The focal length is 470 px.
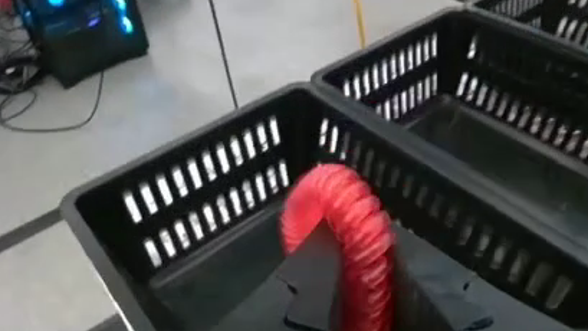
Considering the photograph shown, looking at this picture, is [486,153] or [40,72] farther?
[40,72]

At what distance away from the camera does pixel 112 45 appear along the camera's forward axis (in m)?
2.28

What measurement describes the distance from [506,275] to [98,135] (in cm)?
193.9

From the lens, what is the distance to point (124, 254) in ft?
0.60

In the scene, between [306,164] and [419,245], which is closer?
[419,245]

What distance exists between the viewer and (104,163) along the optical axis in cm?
177.1

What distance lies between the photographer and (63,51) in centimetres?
215.0

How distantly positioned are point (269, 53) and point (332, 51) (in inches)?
12.18

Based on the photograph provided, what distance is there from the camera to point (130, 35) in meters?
2.33

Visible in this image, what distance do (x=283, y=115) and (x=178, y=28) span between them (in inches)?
99.31

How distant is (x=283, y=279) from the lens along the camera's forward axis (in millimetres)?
74

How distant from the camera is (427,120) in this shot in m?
0.27

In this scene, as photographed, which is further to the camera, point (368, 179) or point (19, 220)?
point (19, 220)

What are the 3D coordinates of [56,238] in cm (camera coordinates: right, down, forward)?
(-75.7, 23.2, 152.3)

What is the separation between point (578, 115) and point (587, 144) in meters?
0.02

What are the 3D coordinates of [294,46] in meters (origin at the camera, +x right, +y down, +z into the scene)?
(0.002, -0.590, 2.303)

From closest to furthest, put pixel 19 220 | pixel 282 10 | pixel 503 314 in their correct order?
pixel 503 314 → pixel 19 220 → pixel 282 10

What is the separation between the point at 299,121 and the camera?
8.39 inches

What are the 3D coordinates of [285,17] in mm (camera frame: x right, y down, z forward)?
(-46, -808, 2534)

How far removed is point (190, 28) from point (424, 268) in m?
2.64

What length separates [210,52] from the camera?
2.32m

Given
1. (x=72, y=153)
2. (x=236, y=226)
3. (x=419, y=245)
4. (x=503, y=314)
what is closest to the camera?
(x=503, y=314)

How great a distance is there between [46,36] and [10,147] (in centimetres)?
54.0
